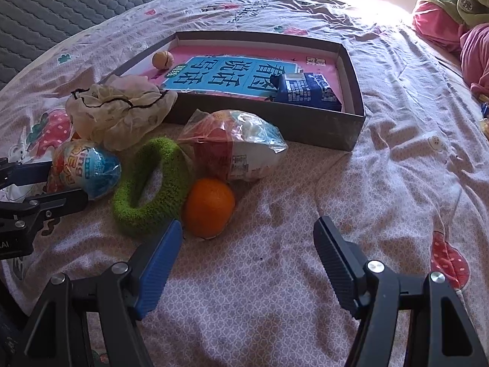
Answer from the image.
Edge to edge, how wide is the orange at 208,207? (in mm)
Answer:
roughly 29 millimetres
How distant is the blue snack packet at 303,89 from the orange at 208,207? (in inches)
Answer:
roughly 5.5 inches
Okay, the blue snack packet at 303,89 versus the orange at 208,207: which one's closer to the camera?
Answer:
the orange
